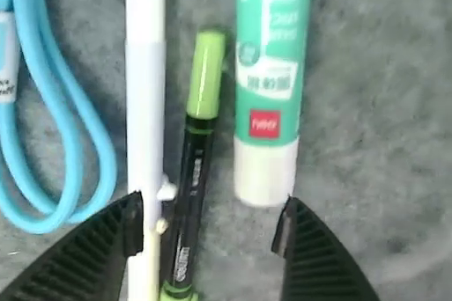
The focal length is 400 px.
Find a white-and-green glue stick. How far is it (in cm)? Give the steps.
Pixel: (269, 64)
Opposite edges: (235, 69), (303, 70)
Size in pixels = √((303 − 235)² + (70 − 69)²) = 68 px
True size ≈ 1.9 cm
Distance from the camera = focal length × true size / size in pixels = 400 × 1.9 / 68 = 11.2 cm
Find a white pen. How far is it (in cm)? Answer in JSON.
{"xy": [145, 152], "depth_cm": 13.0}
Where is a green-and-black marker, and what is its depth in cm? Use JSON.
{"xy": [188, 196], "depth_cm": 13.6}
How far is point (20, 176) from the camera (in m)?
0.141
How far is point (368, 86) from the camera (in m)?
0.128
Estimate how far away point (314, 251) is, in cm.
10.2
